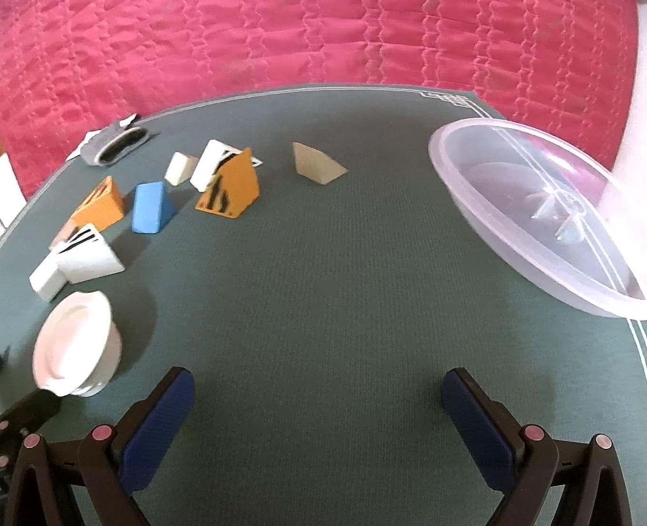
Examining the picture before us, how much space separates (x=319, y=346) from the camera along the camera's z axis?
4.94 inches

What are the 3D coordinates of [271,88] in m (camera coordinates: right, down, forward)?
(-0.088, -0.303, 0.438)

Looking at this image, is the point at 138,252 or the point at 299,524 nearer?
the point at 299,524

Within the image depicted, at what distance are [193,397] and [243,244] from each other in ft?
0.32

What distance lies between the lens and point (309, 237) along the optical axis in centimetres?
17.4

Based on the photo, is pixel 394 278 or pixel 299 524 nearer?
pixel 299 524

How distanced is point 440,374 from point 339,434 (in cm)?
4.9

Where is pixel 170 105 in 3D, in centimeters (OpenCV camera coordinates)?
(-28.9, -30.7, 44.7)

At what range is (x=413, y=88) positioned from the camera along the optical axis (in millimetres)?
415

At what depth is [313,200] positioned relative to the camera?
199mm

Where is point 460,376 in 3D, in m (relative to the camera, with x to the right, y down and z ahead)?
(0.050, 0.040, 0.093)

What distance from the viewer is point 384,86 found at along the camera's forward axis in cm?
41.7

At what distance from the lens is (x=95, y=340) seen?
0.11 meters

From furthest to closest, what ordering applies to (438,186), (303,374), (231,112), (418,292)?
(231,112), (438,186), (418,292), (303,374)

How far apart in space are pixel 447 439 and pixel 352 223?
0.13 m

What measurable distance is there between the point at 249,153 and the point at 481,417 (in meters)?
0.19

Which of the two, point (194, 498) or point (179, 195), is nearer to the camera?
point (194, 498)

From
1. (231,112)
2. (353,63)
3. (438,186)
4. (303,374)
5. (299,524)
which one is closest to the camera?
(299,524)

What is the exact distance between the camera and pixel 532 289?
13.7 cm

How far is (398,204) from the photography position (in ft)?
0.63

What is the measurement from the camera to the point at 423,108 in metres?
0.34

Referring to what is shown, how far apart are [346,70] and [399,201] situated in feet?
1.21

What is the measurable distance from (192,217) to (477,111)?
15.64 inches
